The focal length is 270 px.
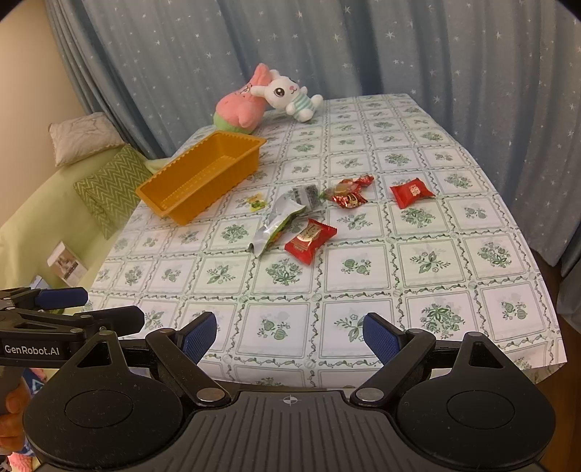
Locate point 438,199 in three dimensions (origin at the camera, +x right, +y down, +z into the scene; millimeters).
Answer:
(246, -85, 396)

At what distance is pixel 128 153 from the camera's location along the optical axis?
125.7 cm

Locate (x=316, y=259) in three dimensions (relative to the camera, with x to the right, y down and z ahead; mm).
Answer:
(37, 12, 380)

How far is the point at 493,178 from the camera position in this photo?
2.737 ft

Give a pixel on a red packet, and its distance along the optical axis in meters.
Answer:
(309, 238), 0.371 meters

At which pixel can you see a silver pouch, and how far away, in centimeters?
(277,221), 41.3 centimeters

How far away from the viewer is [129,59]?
0.982m

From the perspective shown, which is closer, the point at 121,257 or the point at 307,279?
the point at 307,279

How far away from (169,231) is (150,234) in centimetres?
5.5

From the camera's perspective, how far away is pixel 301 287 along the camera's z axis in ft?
1.164

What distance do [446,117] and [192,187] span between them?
3.000 feet

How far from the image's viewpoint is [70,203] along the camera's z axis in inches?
42.14

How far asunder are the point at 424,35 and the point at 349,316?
0.933 meters

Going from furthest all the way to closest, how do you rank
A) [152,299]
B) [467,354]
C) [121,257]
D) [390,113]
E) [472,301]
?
[390,113] → [121,257] → [152,299] → [472,301] → [467,354]

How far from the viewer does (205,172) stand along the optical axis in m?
0.648

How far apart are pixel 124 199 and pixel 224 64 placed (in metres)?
0.838

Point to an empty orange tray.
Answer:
(203, 174)

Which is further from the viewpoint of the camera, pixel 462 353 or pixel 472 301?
pixel 472 301

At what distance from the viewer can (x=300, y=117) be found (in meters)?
0.698

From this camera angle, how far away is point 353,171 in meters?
0.503

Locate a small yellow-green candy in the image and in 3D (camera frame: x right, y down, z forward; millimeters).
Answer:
[256,203], at (-60, -88, 492)
